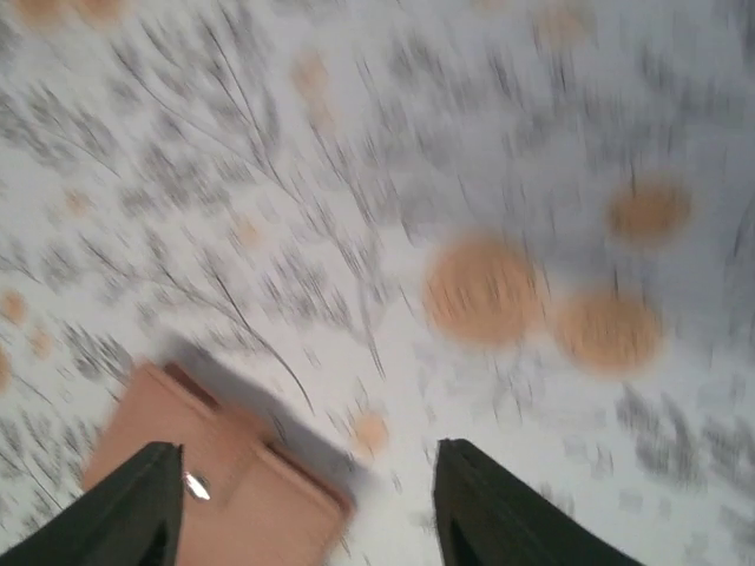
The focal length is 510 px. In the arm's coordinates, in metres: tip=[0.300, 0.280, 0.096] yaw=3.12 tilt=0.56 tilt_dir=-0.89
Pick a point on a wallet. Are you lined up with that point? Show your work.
Wallet: pixel (266, 513)
Going straight down, the gripper lands at: (418, 372)
Gap right in the picture ~ -0.053 m
Gap up in the picture ~ -0.052 m
Picture right, in the arm's axes = (cos(yaw), sin(yaw)) = (cos(3.12), sin(3.12)) = (-1.000, 0.022)
Picture up, in the arm's axes = (-sin(yaw), cos(yaw)) = (-0.022, -1.000)
Move = gap right * picture right + gap up * picture up = -0.053 * (-1.000, 0.022) + (-0.052) * (-0.022, -1.000) = (0.054, 0.051) m
Target = tip + move = (0.300, 0.280) + (0.054, 0.051) = (0.354, 0.331) m
Distance to move = sqrt(0.054**2 + 0.051**2) = 0.074 m
Lined up (within 0.02 m)? 0.074 >= 0.02, so no
